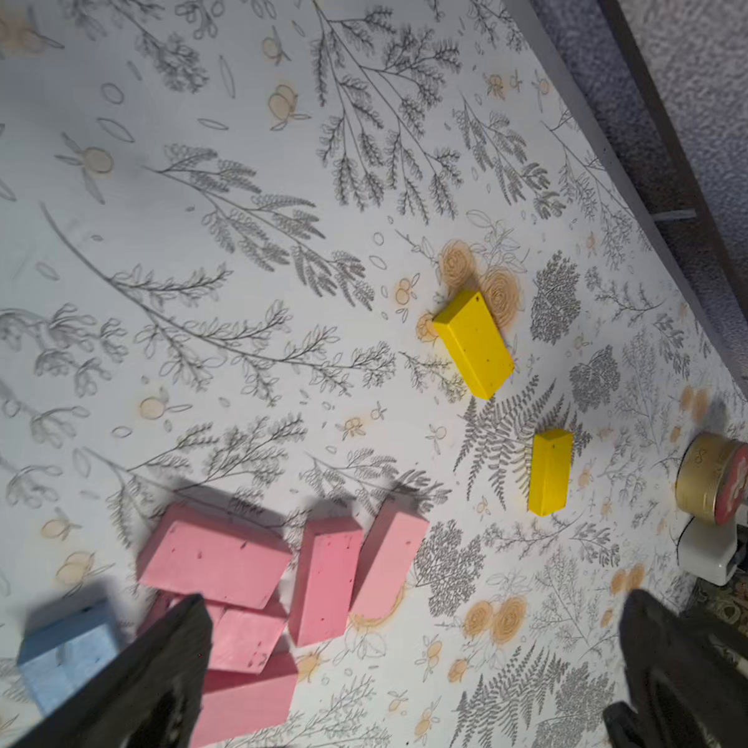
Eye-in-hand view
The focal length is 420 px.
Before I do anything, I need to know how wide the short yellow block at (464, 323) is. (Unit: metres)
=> 0.034 metres
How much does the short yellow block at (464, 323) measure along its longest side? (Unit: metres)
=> 0.062 metres
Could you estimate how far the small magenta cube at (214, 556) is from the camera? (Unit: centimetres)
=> 18.8 centimetres
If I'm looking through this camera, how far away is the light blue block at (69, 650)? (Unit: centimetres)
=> 16.3 centimetres
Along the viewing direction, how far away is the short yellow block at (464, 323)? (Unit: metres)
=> 0.245 metres
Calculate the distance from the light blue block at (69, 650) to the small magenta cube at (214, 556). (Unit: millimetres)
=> 57 millimetres
